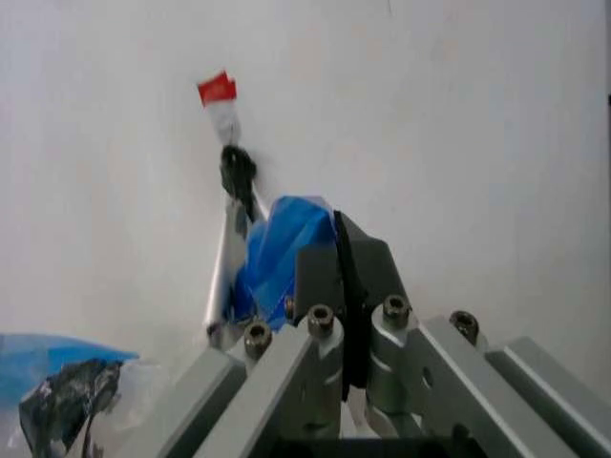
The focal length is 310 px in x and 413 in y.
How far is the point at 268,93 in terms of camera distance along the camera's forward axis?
0.459 metres

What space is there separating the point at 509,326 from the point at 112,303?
27.84 inches

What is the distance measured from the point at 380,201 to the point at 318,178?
98mm

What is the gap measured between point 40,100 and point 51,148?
0.196 ft

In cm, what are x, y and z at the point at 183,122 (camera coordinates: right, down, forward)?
(-18.6, -13.0, 49.0)

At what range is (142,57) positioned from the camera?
1.559 ft

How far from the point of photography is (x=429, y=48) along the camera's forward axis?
40.9 cm

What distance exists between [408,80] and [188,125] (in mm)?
333

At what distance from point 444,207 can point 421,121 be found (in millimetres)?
102

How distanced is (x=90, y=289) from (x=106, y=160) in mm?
206

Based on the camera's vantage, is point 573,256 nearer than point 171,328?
Yes

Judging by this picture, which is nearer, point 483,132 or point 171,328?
point 483,132

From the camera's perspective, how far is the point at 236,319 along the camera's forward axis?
1.629ft

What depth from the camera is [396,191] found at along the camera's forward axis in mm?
463

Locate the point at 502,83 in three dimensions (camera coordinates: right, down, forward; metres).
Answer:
(0.267, -0.148, 0.405)

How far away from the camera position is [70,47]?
488 millimetres

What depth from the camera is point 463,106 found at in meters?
0.420

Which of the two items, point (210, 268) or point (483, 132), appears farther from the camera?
point (210, 268)

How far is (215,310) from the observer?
1.567 feet

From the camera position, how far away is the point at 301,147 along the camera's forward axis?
0.470 meters

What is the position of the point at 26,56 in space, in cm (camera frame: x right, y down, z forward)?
(-45.0, -21.5, 50.4)
